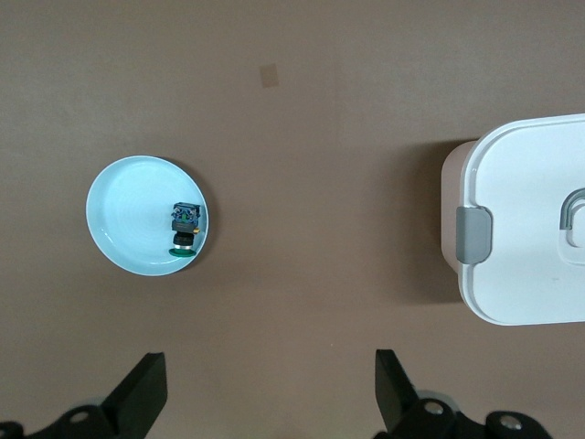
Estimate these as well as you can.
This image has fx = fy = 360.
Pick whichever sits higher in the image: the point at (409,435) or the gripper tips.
In the image, the gripper tips appear higher than the point at (409,435).
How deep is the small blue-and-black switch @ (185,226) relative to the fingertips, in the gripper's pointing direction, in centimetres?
The small blue-and-black switch @ (185,226): 35.8 cm.
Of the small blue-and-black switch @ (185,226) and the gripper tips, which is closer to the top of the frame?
The small blue-and-black switch @ (185,226) is nearer the top of the frame than the gripper tips.
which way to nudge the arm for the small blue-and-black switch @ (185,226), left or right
From what I can see, left.
